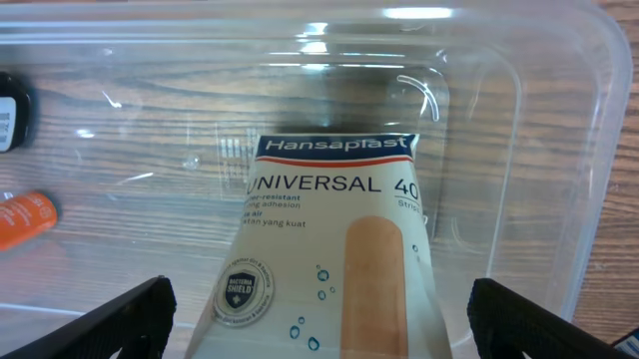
Seen from the wrist camera, the Hansaplast box near [329, 229] is offset from the fingertips by 0.5 cm to the right.
Only counting the approach direction, the Hansaplast box near [329, 229] is forward of the fingertip plane by 2.4 cm.
